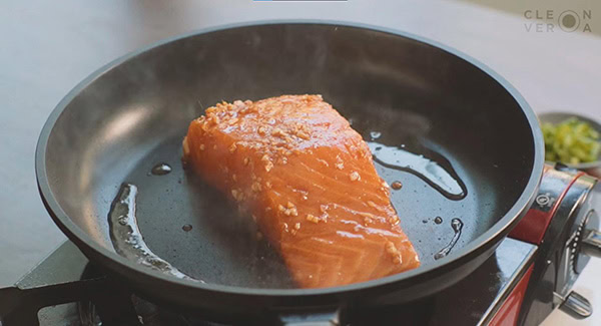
[request] How long is the pan rim near (287, 292) please? Report lengths in meters. Leave out the unit.
[reply] 0.253
[request] For my lab report, what is the width of the salmon fillet near (304, 186)? Report lengths in meters. Leave out the unit.
[reply] 0.079
[request] Nearer to camera: the pan rim near (287, 292), or the salmon fillet near (304, 186)?
[reply] pan rim
